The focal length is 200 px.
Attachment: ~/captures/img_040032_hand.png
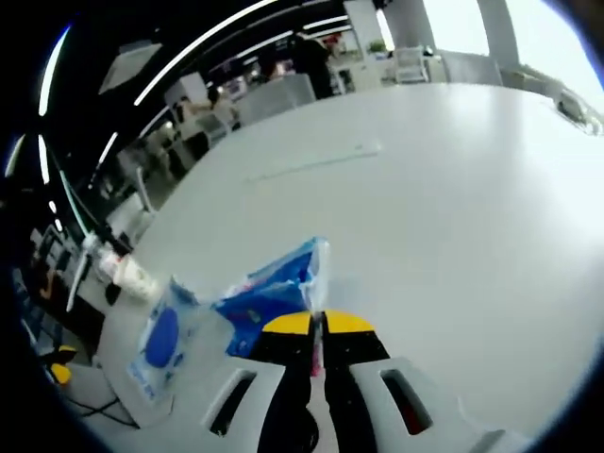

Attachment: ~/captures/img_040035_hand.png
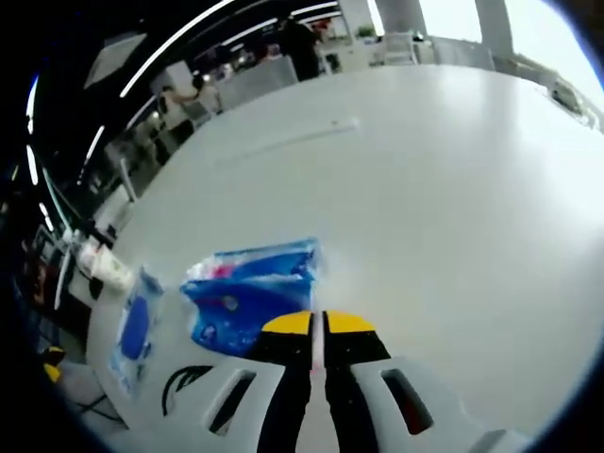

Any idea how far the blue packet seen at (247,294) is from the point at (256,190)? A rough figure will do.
170 millimeters
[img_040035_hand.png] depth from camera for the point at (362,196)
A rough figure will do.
208 millimeters
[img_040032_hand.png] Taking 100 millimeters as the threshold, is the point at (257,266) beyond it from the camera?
yes
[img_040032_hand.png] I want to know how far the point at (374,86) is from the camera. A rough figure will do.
2343 millimeters
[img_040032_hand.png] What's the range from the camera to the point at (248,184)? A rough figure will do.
421 millimeters
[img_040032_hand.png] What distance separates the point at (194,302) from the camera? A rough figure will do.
227 millimeters
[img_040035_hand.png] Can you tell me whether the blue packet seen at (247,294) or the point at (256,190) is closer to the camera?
the blue packet seen at (247,294)
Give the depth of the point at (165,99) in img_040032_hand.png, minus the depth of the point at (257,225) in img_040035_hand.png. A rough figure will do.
2512 millimeters
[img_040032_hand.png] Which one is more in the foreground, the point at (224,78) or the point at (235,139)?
the point at (235,139)
